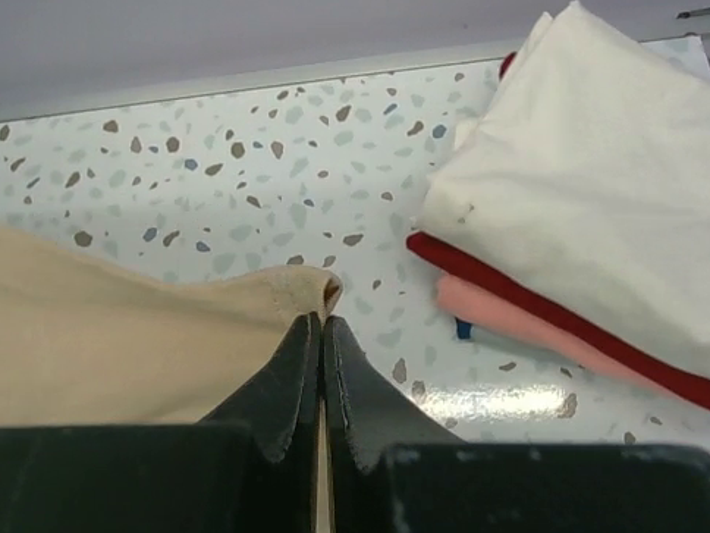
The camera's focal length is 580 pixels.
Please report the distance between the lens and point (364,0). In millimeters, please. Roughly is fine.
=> about 536 mm
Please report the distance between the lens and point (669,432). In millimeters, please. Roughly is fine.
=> about 448 mm
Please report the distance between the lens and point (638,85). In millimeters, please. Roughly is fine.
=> about 438 mm
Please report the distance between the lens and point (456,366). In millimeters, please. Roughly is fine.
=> about 481 mm
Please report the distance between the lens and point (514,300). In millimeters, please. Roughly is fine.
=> about 431 mm
